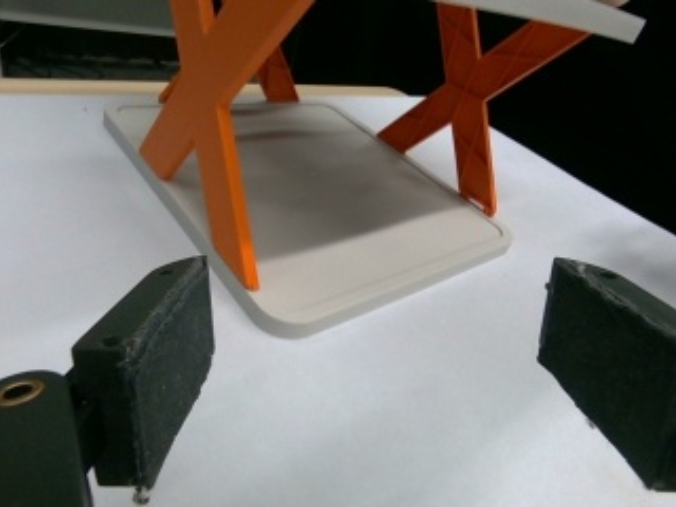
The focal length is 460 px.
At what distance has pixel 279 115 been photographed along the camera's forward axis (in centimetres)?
43.5

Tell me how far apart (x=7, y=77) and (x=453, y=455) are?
217.8cm

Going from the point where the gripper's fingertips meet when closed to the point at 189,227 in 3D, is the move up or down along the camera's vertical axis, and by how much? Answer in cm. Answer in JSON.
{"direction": "up", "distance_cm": 2.3}

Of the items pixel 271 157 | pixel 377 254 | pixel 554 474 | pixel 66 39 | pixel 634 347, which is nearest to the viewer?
pixel 634 347

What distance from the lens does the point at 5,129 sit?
307 mm

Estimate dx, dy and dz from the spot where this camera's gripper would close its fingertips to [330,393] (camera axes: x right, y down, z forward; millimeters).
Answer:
(-13, 58, 101)

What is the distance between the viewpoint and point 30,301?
0.207 meters

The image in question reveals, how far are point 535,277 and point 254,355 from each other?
236 mm

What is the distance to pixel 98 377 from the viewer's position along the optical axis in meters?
0.065

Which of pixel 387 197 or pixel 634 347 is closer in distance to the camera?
pixel 634 347

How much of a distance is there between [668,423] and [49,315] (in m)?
0.224

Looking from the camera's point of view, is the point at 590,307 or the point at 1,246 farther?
the point at 1,246

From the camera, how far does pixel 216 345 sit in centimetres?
21.8

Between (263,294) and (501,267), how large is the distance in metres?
0.199

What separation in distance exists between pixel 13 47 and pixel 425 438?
92.30 inches

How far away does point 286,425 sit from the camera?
0.195 m

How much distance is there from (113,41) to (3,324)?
234.6 centimetres

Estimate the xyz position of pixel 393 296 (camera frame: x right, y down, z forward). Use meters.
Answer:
(0.034, 0.026, 0.278)

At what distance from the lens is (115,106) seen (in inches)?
13.92

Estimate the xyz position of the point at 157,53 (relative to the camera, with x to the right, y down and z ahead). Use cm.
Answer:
(-89.5, -99.0, 226.3)

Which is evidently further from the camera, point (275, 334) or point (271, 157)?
point (271, 157)

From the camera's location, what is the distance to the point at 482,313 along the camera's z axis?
29.6 cm

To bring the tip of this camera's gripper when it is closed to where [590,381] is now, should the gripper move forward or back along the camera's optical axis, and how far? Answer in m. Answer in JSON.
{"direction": "back", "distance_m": 0.027}

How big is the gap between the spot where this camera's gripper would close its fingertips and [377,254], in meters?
0.187

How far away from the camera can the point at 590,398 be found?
3.42 inches

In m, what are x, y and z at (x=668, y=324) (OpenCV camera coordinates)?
(0.052, 0.011, 0.071)

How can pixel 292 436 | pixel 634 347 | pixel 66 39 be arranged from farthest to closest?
1. pixel 66 39
2. pixel 292 436
3. pixel 634 347
